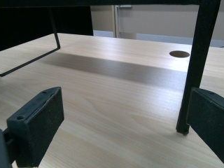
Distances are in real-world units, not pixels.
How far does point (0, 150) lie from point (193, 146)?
0.224m

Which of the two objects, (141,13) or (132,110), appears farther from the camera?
(141,13)

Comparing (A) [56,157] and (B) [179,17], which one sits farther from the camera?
(B) [179,17]

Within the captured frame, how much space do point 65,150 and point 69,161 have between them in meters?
0.019

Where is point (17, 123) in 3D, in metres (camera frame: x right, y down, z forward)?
(-0.038, 0.016, 0.060)

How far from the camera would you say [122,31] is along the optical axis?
1.358 metres

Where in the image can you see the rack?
(195, 66)

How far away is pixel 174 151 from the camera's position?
202mm

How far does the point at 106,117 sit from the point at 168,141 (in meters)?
0.104

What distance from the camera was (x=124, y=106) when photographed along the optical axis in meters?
0.283

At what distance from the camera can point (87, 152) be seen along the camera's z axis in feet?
0.676

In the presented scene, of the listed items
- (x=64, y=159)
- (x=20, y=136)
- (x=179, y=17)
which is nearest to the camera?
(x=20, y=136)

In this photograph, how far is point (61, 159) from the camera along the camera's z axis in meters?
0.198

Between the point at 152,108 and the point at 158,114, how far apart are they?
0.018m

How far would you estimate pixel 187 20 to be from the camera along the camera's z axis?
3.451 ft

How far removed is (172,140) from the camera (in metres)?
0.216

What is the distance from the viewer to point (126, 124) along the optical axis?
0.246m

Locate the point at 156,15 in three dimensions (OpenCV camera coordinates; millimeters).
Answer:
(334, -518, 1139)
